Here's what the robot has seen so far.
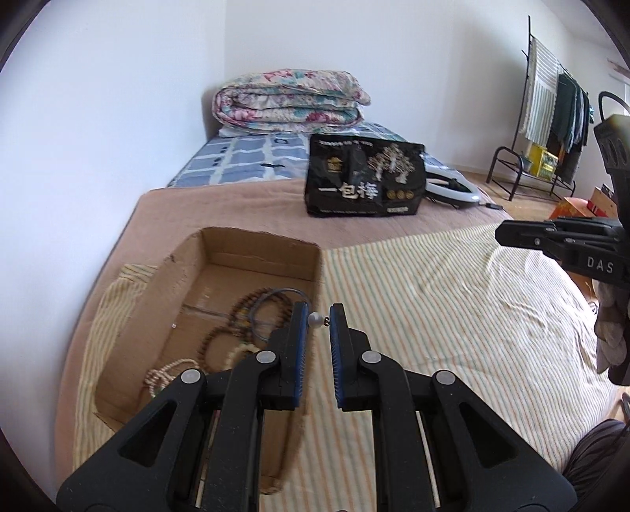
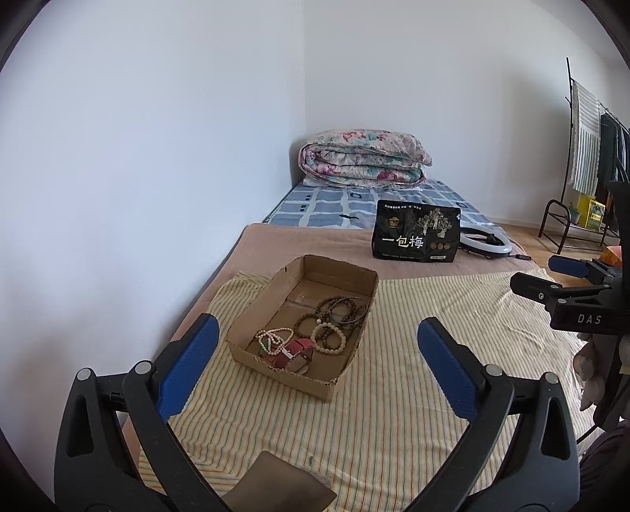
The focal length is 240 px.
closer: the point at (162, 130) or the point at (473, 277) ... the point at (162, 130)
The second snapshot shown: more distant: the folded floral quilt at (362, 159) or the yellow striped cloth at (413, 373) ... the folded floral quilt
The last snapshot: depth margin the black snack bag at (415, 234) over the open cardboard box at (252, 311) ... 21.5 centimeters
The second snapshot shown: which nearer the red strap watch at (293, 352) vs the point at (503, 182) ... the red strap watch at (293, 352)
